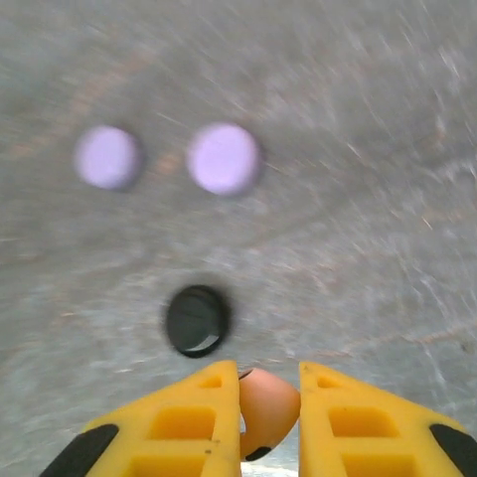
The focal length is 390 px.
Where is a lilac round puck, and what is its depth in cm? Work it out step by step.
Pixel: (223, 158)
Opposite edges: (192, 143), (257, 175)
Size in the image = √((257 − 192)² + (175 − 143)²) = 72 px
Real size ≈ 5.2 cm
Depth = focal length × real size ÷ size in the image = 390 × 5.2 ÷ 72 = 28.2 cm
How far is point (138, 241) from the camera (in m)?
0.301
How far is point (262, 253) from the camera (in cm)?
26.5
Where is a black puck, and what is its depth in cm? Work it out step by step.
Pixel: (199, 312)
Opposite edges: (197, 285), (197, 357)
Size in the image = 357 − 285 = 72 px
Real size ≈ 4.7 cm
Depth = focal length × real size ÷ size in the image = 390 × 4.7 ÷ 72 = 25.5 cm
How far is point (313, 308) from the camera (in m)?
0.248
